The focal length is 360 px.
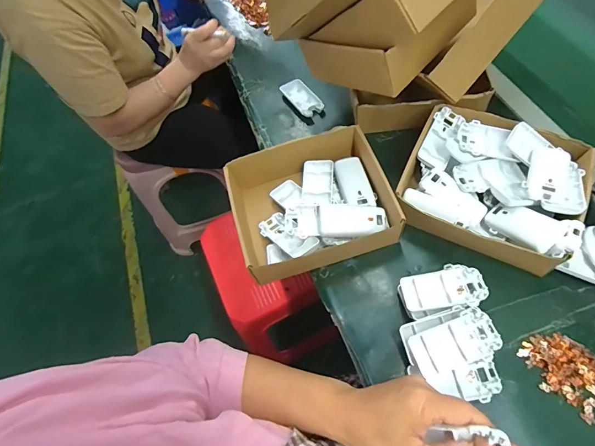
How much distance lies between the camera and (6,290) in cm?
153.7

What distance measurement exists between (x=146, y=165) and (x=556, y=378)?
3.241 feet

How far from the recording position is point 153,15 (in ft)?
2.50

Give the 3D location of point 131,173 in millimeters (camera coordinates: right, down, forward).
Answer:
(-457, -140, 1000)

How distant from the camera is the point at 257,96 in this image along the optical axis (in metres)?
0.69

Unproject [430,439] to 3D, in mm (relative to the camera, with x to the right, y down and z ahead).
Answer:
(119, 191, 325)

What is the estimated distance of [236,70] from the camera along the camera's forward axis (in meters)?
0.72

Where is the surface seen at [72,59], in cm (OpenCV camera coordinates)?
(-39.0, -28.4, 62.1)

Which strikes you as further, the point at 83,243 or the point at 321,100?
the point at 83,243

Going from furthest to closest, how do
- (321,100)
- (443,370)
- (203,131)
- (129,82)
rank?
(203,131)
(129,82)
(321,100)
(443,370)

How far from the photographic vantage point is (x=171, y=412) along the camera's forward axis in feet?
0.85

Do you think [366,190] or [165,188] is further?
[165,188]

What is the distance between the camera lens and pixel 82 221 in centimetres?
159.1

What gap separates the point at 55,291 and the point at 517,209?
66.92 inches

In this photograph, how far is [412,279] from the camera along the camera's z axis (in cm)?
44.5

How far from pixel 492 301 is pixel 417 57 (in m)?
0.33

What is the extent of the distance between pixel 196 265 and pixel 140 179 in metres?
0.44

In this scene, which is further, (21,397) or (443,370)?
(443,370)

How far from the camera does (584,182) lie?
16.97 inches

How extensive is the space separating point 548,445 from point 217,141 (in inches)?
37.61

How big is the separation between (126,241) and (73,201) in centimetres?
39.7

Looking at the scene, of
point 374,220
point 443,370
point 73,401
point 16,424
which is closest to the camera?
point 16,424

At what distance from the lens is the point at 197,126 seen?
0.98 meters
